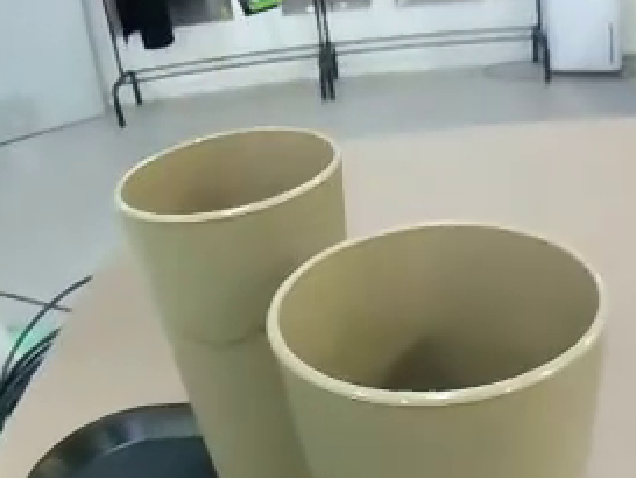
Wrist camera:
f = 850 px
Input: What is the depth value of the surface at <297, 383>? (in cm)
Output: approximately 19 centimeters
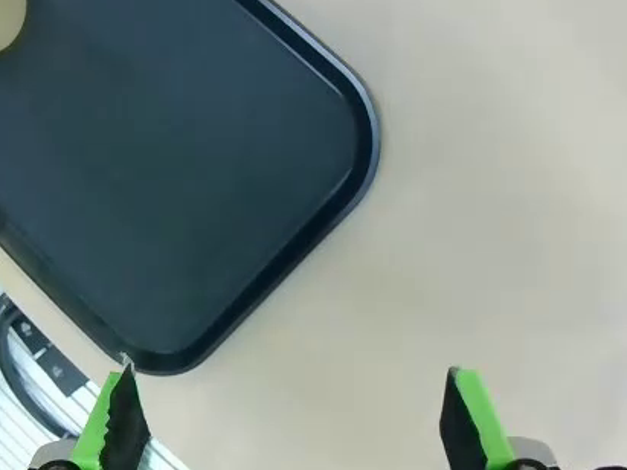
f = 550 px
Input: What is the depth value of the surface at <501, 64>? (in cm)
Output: approximately 30 centimeters
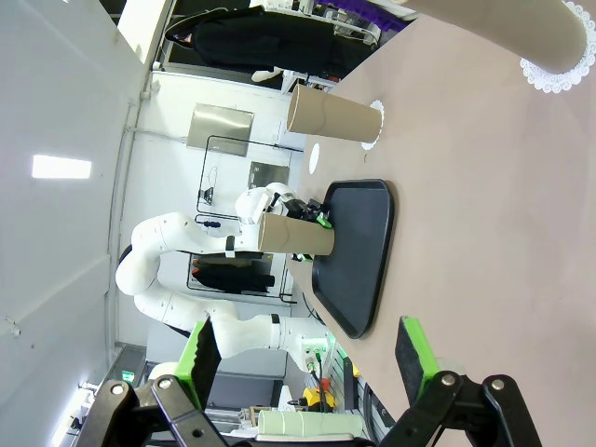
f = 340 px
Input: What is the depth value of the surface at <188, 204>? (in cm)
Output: approximately 422 centimeters
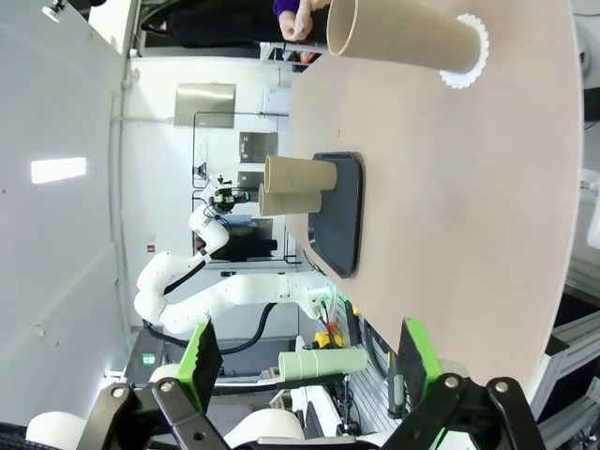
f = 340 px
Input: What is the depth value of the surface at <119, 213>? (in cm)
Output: approximately 410 centimeters
